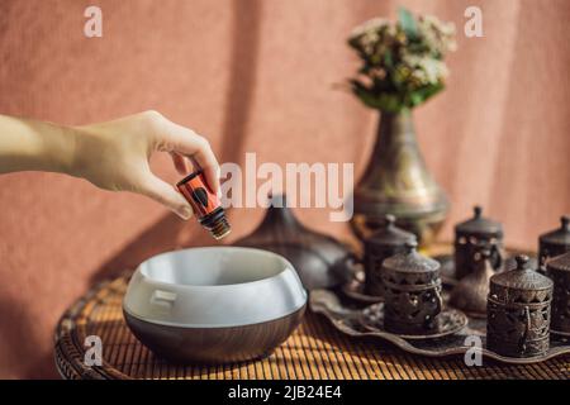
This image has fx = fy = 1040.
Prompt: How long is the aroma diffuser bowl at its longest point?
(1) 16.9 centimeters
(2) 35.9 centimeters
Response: 1

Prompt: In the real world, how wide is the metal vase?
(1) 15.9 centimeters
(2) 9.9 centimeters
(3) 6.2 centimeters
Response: 2

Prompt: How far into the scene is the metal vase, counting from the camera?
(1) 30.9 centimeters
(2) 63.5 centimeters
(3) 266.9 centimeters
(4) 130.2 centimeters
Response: 4

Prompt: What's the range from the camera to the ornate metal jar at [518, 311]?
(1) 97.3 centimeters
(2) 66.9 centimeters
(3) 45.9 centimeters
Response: 1

